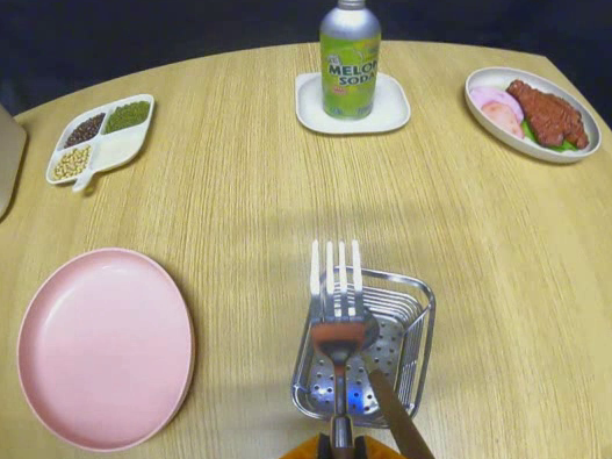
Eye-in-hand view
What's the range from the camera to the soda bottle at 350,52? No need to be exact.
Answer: 14 in.
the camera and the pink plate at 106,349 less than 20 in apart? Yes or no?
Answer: Yes.
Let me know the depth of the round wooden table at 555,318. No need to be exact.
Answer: 11 in.
